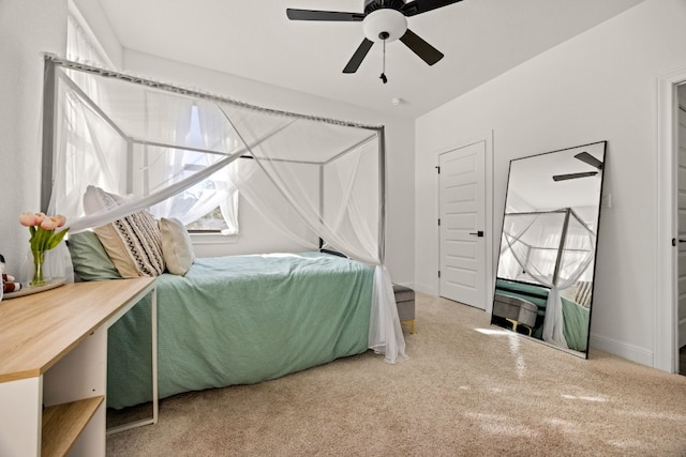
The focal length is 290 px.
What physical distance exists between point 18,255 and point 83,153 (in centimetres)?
60

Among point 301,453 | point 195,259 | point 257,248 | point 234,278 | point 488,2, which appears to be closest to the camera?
point 301,453

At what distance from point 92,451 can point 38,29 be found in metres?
1.99

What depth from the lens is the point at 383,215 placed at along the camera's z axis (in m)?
2.29

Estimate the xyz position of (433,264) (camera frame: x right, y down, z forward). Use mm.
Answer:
(1303, 524, 4145)

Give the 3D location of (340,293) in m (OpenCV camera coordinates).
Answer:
(-0.02, 0.48, 2.13)

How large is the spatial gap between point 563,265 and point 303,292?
2.27 metres

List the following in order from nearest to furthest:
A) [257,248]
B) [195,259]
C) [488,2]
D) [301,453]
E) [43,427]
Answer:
[43,427] → [301,453] → [488,2] → [195,259] → [257,248]

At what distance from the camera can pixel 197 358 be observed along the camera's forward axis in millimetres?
1684

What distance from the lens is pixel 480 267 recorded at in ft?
11.4

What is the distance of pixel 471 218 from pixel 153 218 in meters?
3.34

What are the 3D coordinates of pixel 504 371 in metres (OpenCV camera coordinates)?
(1.13, 1.01, 2.02)

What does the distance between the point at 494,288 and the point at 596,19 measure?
8.38ft

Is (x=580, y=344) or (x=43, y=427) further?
(x=580, y=344)

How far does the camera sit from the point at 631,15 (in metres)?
2.24

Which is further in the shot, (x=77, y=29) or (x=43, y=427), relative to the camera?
(x=77, y=29)

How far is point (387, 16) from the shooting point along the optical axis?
172 centimetres

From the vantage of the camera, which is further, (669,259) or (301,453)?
(669,259)

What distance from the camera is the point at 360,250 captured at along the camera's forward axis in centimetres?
225

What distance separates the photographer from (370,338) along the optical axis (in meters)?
2.22

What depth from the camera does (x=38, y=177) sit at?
1503 mm

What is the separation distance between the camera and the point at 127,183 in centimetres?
194

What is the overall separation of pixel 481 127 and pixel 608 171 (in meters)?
1.42
